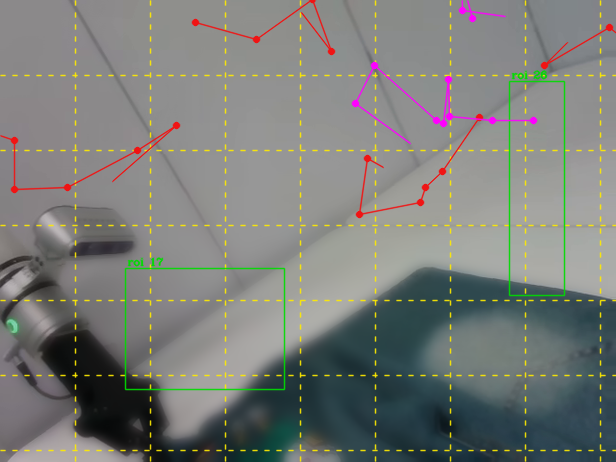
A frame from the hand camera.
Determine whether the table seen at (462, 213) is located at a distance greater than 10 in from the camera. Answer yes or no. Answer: yes
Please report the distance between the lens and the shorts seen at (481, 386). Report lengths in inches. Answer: The depth is 16.8 in.
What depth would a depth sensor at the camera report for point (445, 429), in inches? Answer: About 14.8 in.
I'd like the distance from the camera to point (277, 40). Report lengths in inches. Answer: Around 35.4 in.
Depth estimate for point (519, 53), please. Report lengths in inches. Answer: I'd say 43.9 in.
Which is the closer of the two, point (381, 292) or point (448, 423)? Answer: Point (448, 423) is in front.
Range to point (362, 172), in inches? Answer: 39.1 in.
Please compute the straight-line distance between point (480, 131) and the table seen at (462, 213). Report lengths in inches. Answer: approx 13.9 in
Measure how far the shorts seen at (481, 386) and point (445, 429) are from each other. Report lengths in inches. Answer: Around 2.6 in.
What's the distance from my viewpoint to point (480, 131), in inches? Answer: I'd estimate 41.4 in.
